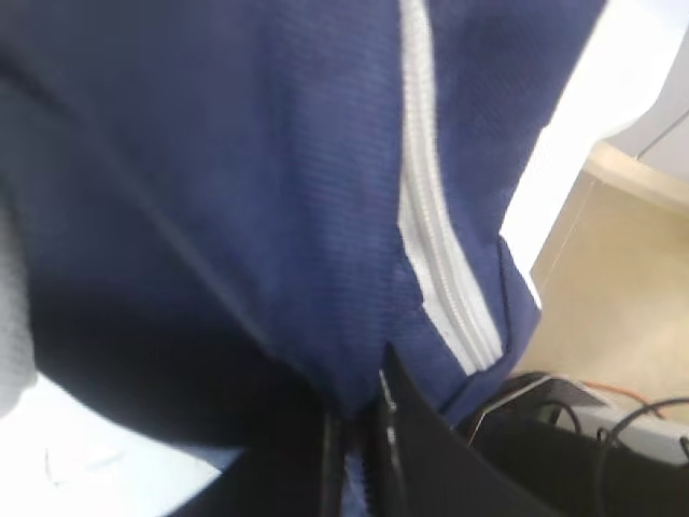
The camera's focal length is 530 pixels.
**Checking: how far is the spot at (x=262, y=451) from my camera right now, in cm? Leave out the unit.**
7.5

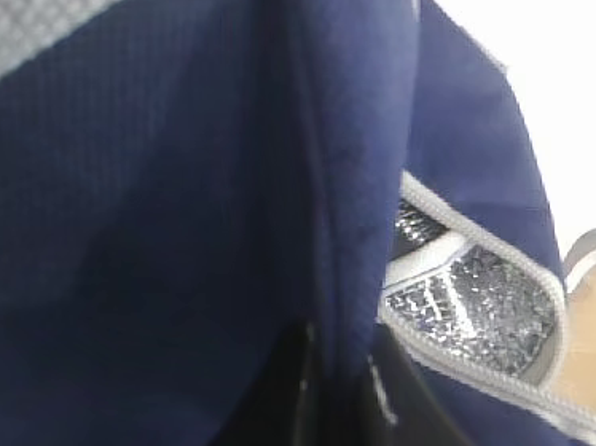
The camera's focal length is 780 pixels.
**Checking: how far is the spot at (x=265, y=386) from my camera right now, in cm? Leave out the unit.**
9.7

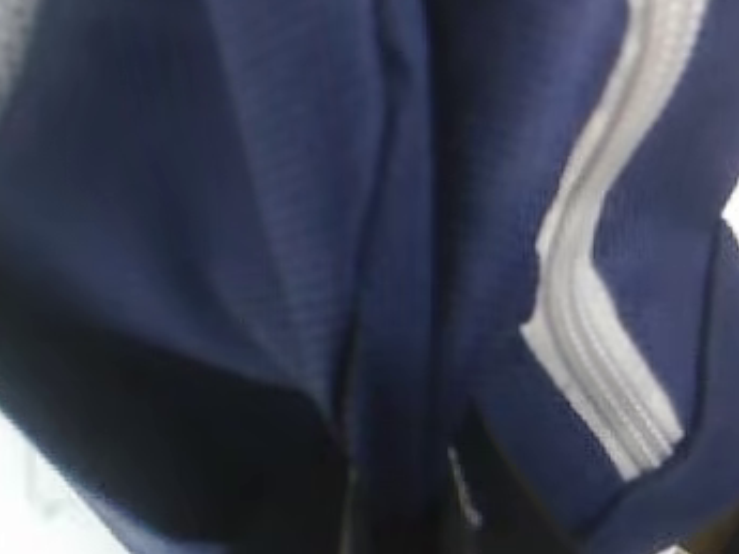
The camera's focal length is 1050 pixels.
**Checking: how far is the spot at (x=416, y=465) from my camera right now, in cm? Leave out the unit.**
10.0

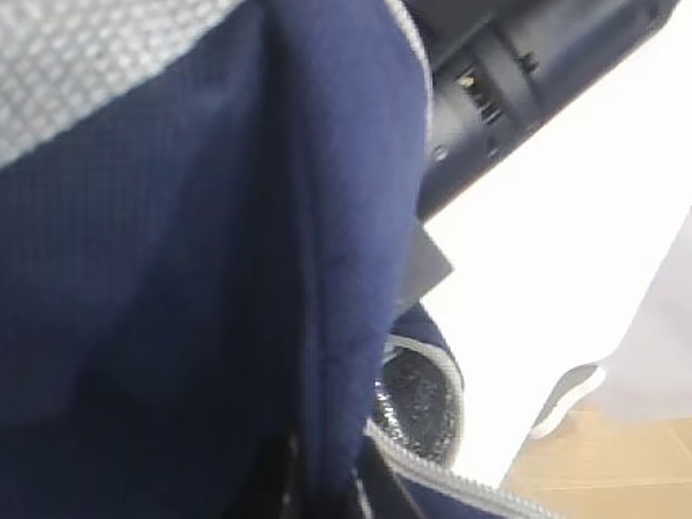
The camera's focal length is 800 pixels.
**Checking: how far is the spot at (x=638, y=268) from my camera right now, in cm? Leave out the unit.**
51.2

